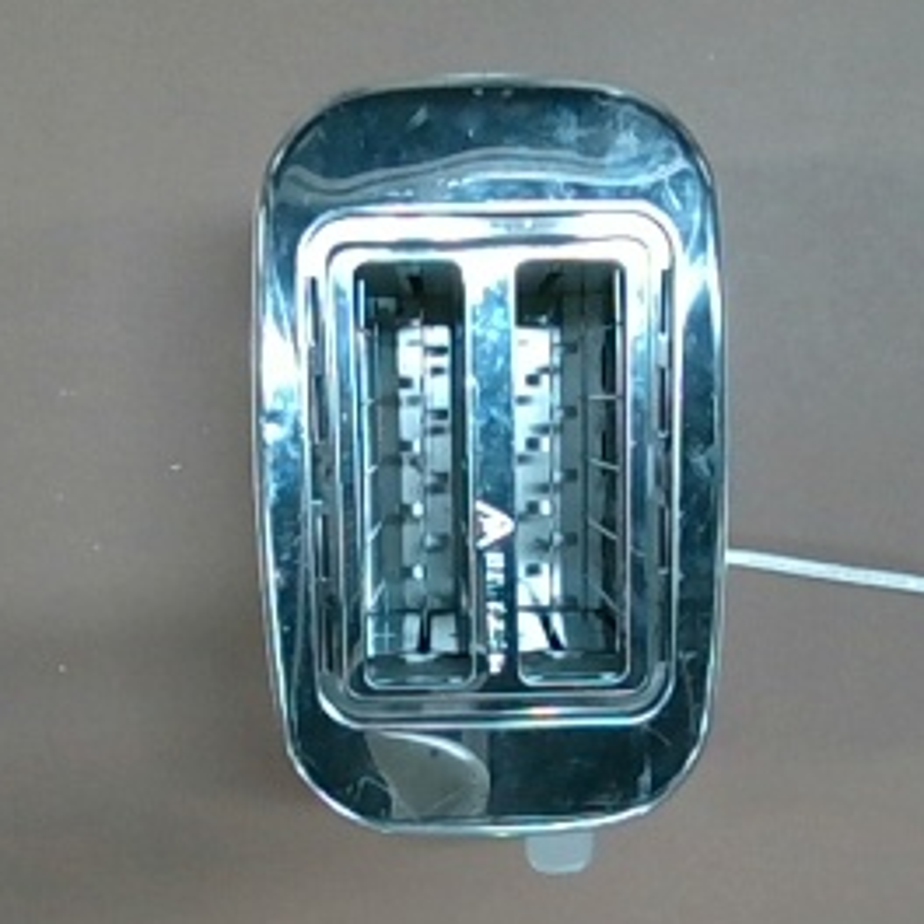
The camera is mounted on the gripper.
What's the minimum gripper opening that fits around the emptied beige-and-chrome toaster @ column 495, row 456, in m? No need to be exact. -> 0.16 m.
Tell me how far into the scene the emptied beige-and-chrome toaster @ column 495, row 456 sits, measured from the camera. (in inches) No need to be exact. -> 18 in.
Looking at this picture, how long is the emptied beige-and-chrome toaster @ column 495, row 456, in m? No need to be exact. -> 0.25 m.
